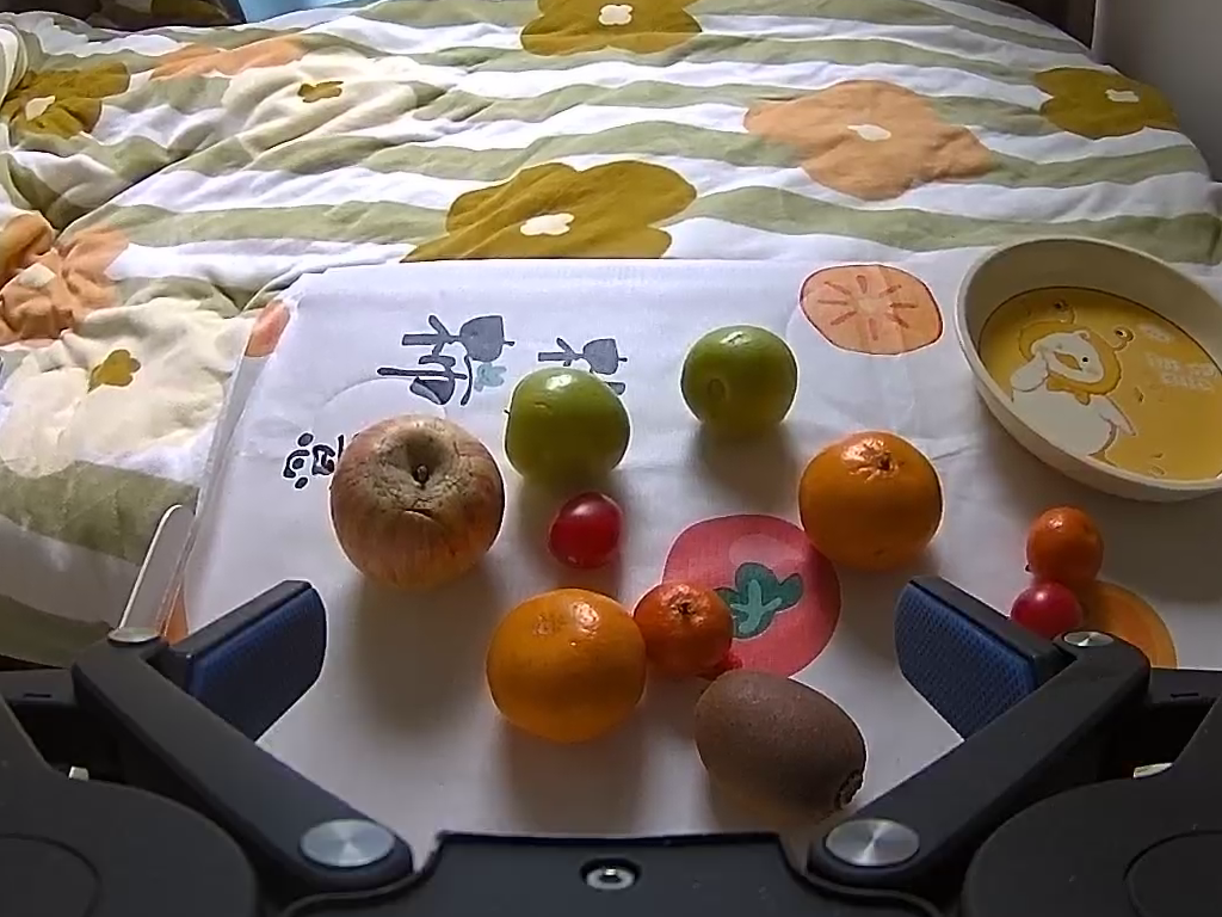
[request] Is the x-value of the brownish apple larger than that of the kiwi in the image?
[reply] no
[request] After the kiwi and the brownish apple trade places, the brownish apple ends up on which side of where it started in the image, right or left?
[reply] right
